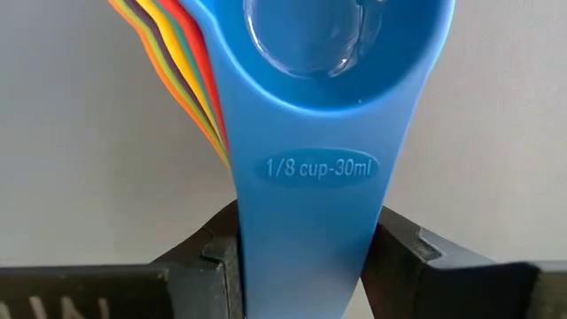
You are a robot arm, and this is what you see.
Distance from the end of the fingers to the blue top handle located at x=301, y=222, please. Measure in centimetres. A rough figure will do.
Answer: The gap is 4 centimetres.
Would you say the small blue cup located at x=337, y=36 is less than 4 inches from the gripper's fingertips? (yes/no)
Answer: yes
